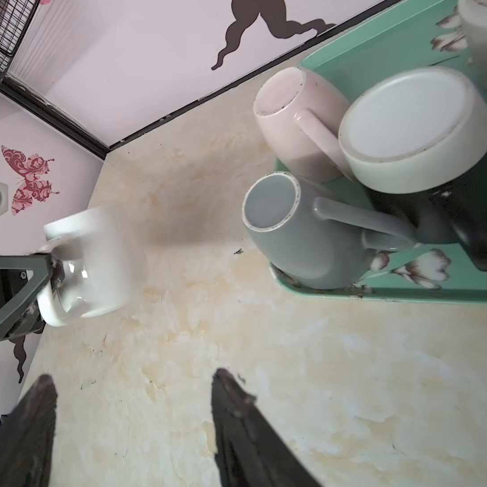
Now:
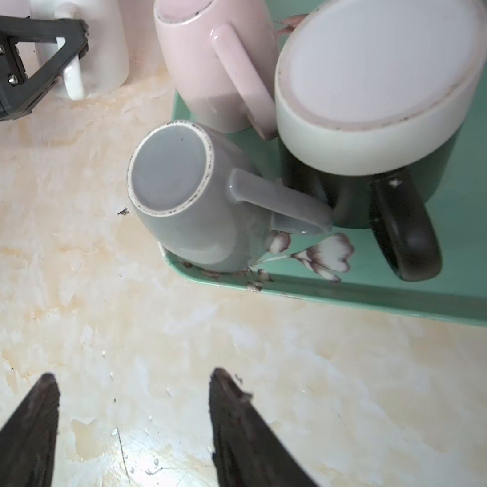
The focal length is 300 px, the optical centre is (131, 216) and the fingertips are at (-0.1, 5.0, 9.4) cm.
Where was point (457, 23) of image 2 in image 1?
[452, 91]
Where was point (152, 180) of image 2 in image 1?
[259, 211]
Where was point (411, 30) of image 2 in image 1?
[422, 99]
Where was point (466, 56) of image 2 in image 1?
[460, 108]
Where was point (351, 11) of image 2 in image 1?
[384, 93]
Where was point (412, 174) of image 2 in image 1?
[469, 190]
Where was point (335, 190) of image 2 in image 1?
[414, 212]
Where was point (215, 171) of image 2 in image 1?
[302, 199]
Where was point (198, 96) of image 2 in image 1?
[293, 158]
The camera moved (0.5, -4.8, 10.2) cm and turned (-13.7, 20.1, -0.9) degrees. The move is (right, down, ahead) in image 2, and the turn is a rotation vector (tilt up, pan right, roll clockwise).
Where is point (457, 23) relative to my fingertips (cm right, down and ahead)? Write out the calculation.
In image 1: (452, 91)
Lens distortion: small
Corrected for the turn = (452, 91) rotated by (13.7, -20.1, 0.9) degrees = (306, 47)
Shift in x = 306 - 457 = -151 px
Pixels from centre = 306 - 131 = 175 px
Depth = (focal length · move right - pixels from centre · move ahead) / shift = (300 · 0.5 - 175 · 10.2) / (-151) = (150 - 1785) / (-151) = -1635 / (-151) = 10.8 cm
Right of the camera ≈ 11.8 cm
Down from the camera ≈ -6.5 cm
From the fingertips = (right, down, depth) - fingertips = (11.8, -6.5, 10.8) - (-0.1, 5.0, 9.4) = (11.9, -11.5, 1.4) cm
Would the fingertips close on that exact spot? no
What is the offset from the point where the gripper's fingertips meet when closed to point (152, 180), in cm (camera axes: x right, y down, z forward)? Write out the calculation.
In image 1: (259, 211)
Lens distortion: small
Corrected for the turn = (259, 211) rotated by (13.7, -20.1, 0.9) degrees = (149, 141)
Shift in y = 141 - 180 = -39 px
Pixels from centre = 141 - 216 = -75 px
Depth = (focal length · move down - pixels from centre · move ahead) / shift = (300 · (-4.8) - (-75) · 10.2) / (-39) = (-1440 - (-765)) / (-39) = -675 / (-39) = 17.3 cm
Right of the camera ≈ 1.2 cm
Down from the camera ≈ -1.9 cm
From the fingertips = (right, down, depth) - fingertips = (1.2, -1.9, 17.3) - (-0.1, 5.0, 9.4) = (1.3, -6.9, 7.9) cm
Would the fingertips close on that exact spot? no
